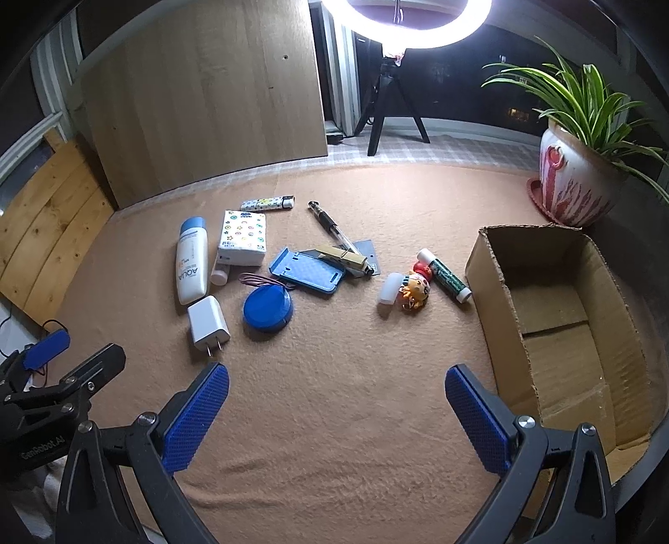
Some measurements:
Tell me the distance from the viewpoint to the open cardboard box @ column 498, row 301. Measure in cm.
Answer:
18.0cm from the camera.
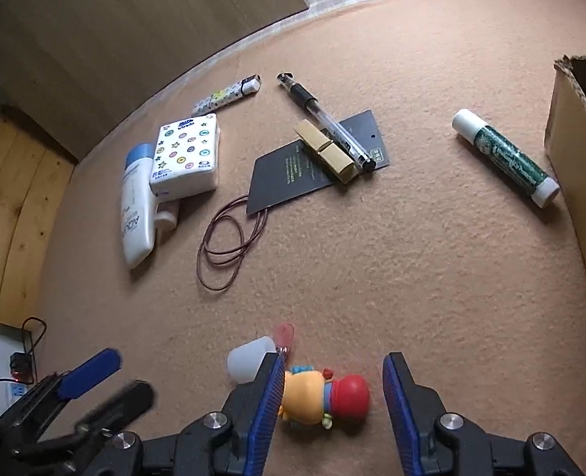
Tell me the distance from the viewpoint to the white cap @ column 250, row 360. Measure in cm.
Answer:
15.8cm from the camera.
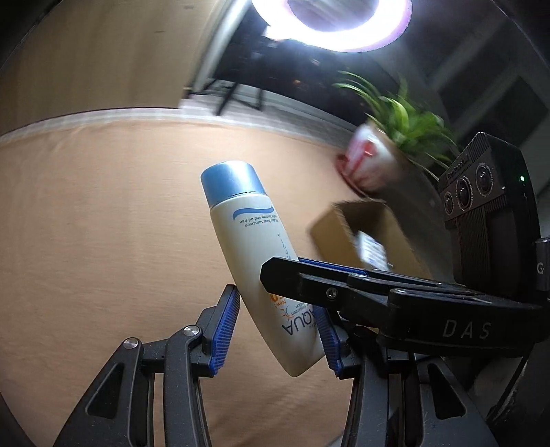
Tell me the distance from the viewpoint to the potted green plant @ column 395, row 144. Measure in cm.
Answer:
34.7cm from the camera.
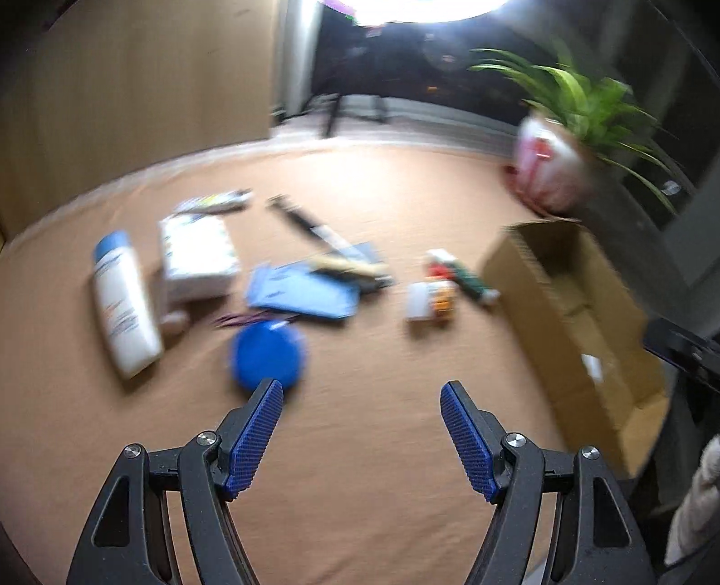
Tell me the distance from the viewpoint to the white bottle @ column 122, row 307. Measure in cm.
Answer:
15.5cm from the camera.
